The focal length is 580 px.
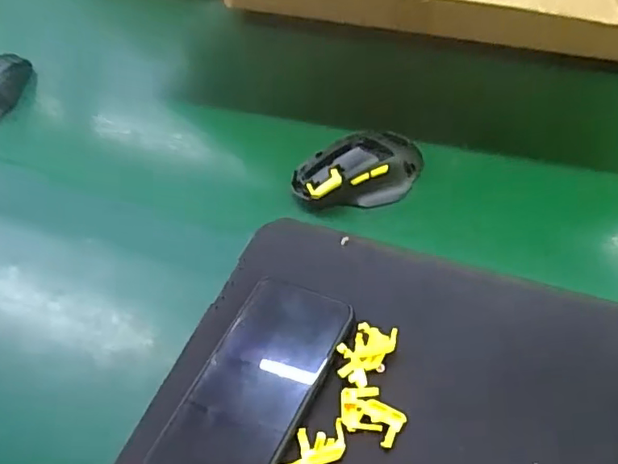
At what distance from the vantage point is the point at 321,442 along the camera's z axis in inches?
13.76

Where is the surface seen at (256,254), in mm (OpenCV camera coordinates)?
(-40, 19, 461)

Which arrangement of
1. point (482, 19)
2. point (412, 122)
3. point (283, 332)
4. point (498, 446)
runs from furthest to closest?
1. point (412, 122)
2. point (482, 19)
3. point (283, 332)
4. point (498, 446)

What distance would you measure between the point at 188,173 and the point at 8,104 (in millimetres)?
199

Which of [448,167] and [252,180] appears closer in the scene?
[448,167]

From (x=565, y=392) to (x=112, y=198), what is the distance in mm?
546

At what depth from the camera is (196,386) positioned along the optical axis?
39.0cm

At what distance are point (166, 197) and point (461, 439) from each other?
1.650ft

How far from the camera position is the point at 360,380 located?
0.373 meters

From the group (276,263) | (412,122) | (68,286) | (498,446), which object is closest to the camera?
(498,446)

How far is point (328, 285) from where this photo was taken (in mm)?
425

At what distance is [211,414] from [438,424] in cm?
15.0

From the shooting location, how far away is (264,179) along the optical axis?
769 mm

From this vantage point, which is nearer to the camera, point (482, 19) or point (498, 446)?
point (498, 446)

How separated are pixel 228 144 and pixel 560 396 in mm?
536

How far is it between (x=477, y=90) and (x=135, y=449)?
1.999ft

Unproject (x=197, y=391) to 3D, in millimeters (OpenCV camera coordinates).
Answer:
(-76, 109, 388)

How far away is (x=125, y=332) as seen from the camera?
456 mm

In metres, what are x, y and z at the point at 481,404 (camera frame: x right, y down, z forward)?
(0.111, 0.112, 0.355)

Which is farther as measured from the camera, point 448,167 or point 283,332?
point 448,167

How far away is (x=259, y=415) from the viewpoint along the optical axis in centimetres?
37.4

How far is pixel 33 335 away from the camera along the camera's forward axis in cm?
47.6

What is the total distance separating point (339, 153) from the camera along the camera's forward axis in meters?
0.513
